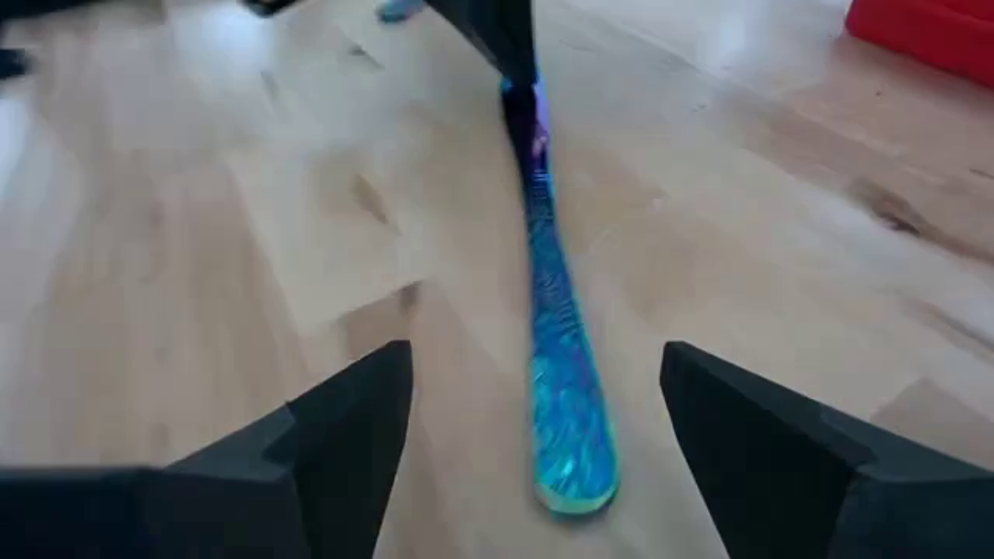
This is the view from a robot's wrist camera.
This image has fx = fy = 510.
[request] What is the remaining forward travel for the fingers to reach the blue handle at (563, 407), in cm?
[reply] 0.8 centimetres
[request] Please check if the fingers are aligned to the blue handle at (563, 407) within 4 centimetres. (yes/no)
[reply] yes
